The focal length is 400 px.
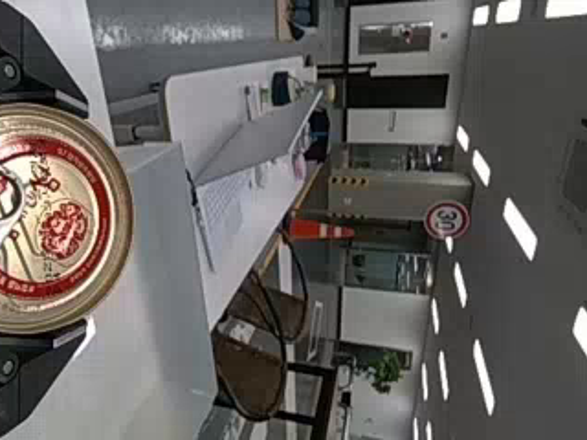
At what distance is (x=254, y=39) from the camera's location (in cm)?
367.4

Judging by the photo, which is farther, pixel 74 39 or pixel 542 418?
pixel 542 418

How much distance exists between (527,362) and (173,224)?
5.042 m

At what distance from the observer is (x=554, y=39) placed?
4.460m

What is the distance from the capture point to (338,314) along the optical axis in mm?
10455

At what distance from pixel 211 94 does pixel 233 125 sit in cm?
15.0

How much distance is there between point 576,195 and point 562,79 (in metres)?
1.351

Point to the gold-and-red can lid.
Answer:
[57,275]

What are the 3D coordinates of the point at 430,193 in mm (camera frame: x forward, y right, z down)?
(7942, 2621, -518)

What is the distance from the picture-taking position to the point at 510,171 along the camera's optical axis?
5.537 metres

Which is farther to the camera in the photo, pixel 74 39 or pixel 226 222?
pixel 226 222

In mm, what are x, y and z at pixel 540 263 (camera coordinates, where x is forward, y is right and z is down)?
(4353, 2557, 450)

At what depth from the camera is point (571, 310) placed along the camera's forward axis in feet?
11.868

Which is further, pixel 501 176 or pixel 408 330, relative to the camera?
pixel 408 330

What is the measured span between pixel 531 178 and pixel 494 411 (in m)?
2.982

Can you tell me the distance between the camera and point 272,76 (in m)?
1.345

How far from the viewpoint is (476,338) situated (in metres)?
6.349

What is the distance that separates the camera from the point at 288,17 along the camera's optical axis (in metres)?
4.214
